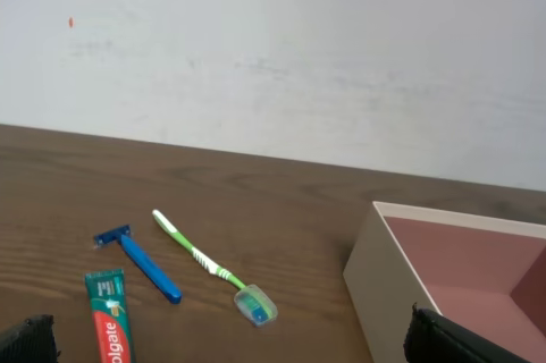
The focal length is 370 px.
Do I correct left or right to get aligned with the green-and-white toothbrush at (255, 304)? For the green-and-white toothbrush at (255, 304), it's right.
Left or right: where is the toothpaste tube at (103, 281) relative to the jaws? Going by the photo, left.
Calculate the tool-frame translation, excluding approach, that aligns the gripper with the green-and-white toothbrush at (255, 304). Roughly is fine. It's 3 centimeters right and 15 centimeters down.
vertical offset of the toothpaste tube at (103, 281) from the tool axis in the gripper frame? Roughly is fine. Move 13 centimeters down.
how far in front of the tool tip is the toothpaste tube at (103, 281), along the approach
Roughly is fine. It's 19 centimeters.
